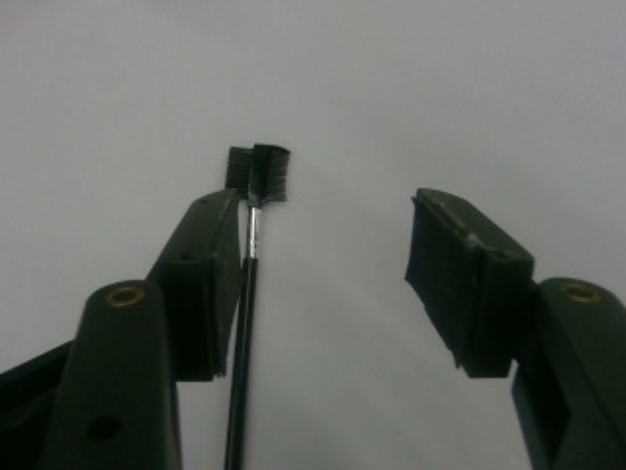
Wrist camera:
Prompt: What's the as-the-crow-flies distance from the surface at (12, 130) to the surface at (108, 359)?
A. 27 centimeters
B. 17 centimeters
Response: B. 17 centimeters

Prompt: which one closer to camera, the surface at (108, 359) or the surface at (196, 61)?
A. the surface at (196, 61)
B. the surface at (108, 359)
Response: B. the surface at (108, 359)

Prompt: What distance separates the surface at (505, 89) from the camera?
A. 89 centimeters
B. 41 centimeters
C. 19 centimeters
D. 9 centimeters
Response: C. 19 centimeters

